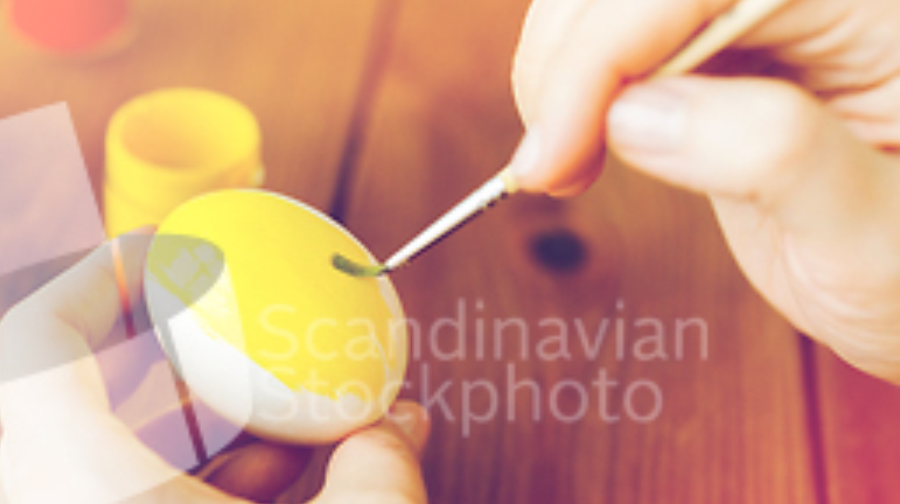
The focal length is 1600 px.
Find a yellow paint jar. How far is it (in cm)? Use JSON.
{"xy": [176, 155], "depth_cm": 33.2}
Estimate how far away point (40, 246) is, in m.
0.336
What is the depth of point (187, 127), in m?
0.332
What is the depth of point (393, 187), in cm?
35.4
